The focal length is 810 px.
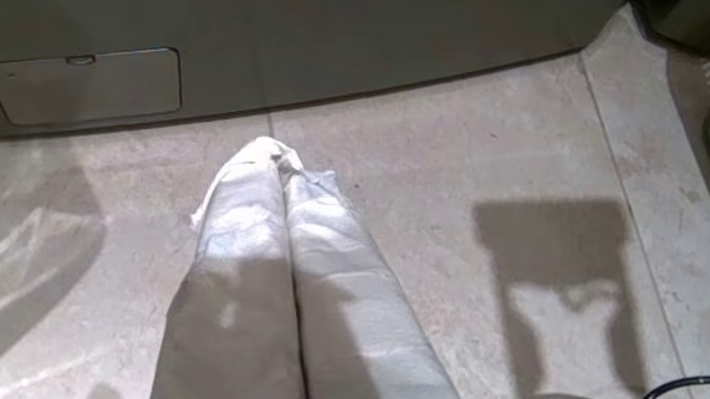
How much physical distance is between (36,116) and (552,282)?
0.517 m

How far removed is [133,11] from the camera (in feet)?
2.054

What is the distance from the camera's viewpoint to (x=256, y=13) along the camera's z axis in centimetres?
66.9

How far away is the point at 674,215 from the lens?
2.849 ft

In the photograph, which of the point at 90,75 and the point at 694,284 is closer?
the point at 90,75

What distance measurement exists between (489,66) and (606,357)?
30.5cm

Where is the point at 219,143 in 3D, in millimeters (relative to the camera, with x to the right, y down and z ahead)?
(-139, -57, 815)

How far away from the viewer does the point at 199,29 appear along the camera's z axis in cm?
66.7

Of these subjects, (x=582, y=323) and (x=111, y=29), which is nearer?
(x=111, y=29)

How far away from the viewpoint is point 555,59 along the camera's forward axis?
916 mm

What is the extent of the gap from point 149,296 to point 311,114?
0.250 metres

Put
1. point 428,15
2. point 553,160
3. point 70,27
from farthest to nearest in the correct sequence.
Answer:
1. point 553,160
2. point 428,15
3. point 70,27

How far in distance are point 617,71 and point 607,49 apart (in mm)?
28

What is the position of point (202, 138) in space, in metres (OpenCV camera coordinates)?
(-0.157, -0.062, 0.816)

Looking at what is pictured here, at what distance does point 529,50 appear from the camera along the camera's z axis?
0.863m

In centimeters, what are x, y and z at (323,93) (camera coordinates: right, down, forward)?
(-3.5, -10.5, 82.2)

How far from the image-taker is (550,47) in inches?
34.44

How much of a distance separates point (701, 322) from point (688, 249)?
0.239ft

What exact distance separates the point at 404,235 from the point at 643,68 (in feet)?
1.073

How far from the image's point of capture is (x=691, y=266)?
2.788ft

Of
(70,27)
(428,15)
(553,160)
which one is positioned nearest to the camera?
(70,27)

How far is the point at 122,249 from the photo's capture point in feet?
2.497

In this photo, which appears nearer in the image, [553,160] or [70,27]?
[70,27]
